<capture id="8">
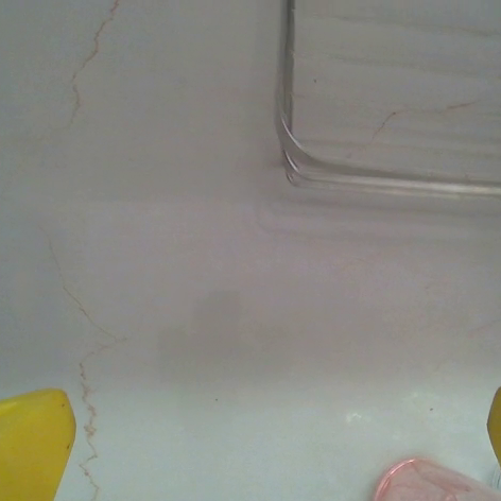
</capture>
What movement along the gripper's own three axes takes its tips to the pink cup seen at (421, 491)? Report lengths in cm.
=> right by 9.3 centimetres, down by 18.1 centimetres, forward by 10.5 centimetres
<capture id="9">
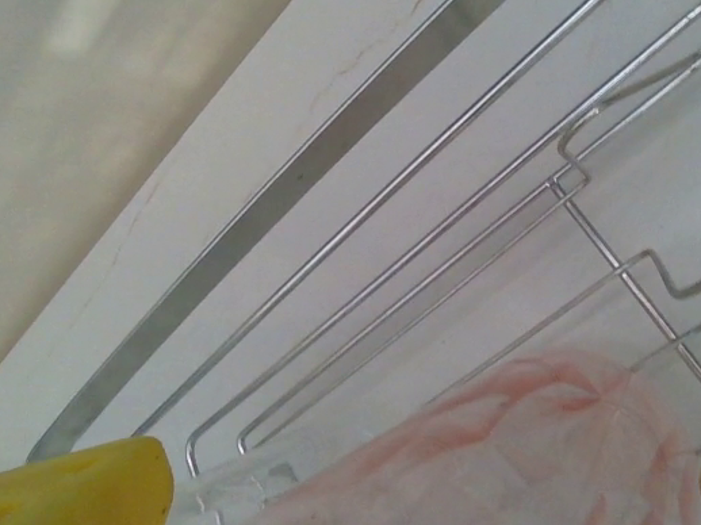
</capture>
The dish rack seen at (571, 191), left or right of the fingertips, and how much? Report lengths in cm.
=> right by 5.6 centimetres
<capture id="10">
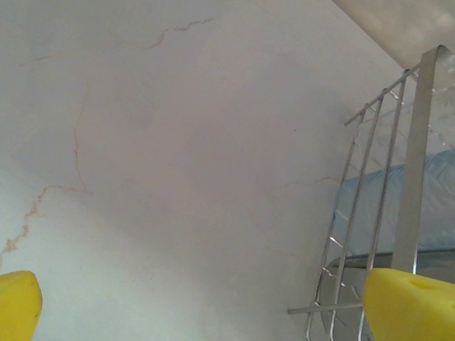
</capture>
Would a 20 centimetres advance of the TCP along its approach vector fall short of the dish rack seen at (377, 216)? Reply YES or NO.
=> NO
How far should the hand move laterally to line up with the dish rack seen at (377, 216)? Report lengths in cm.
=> right by 12.7 centimetres
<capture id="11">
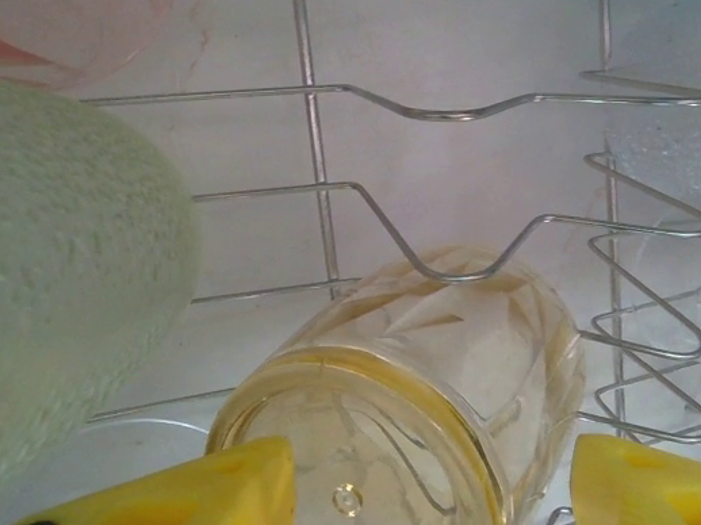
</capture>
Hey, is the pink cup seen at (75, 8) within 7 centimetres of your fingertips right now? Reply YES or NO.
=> NO
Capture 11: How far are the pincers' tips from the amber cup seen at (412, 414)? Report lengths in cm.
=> 0.9 centimetres
